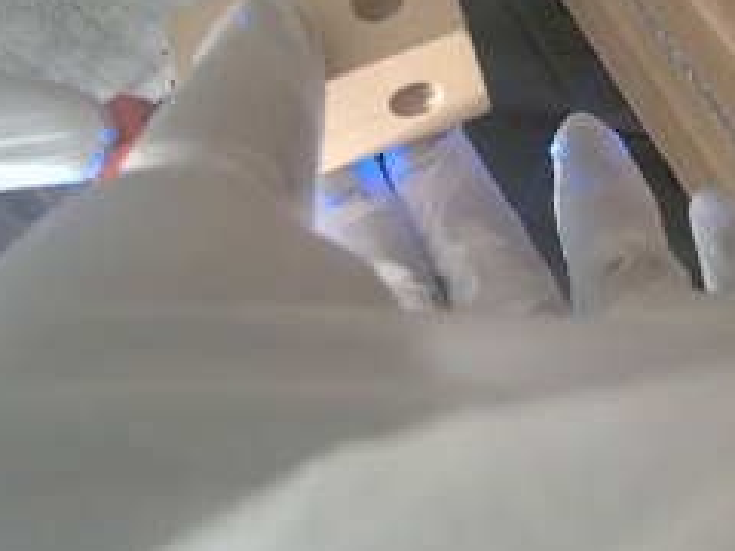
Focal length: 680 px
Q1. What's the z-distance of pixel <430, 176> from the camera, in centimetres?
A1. Somewhere near 16.9 centimetres.

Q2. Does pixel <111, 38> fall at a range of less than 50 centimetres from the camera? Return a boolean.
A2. false

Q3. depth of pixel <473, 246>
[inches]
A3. Maybe 6.3 inches.

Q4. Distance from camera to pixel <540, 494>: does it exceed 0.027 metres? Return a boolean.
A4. true

